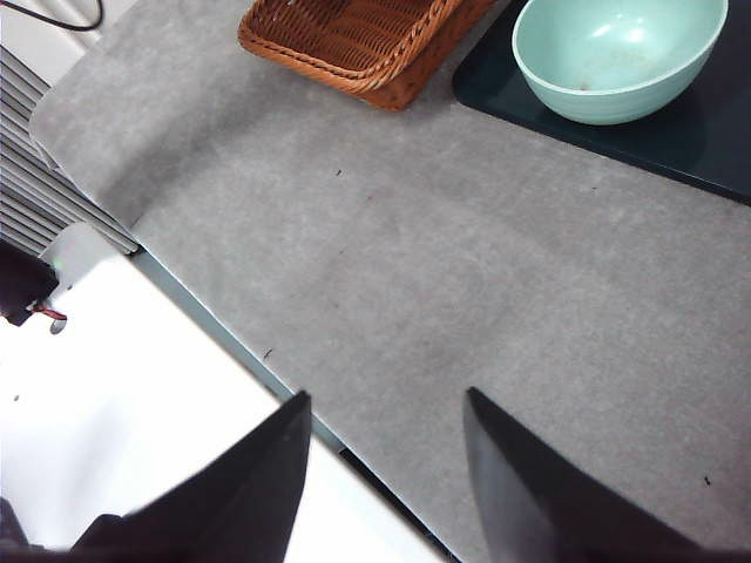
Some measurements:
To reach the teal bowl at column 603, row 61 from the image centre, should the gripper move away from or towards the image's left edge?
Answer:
away from
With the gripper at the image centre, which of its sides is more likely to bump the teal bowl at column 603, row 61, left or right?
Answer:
right
